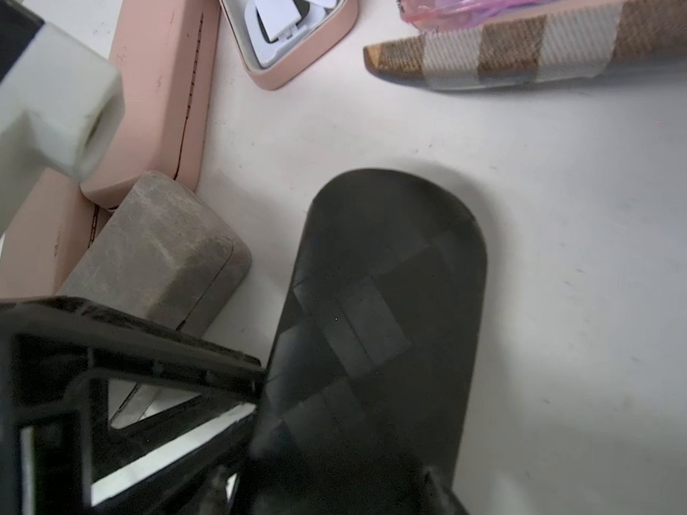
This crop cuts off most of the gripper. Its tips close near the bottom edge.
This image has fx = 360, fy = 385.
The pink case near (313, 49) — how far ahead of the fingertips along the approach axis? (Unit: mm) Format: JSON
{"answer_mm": 158}
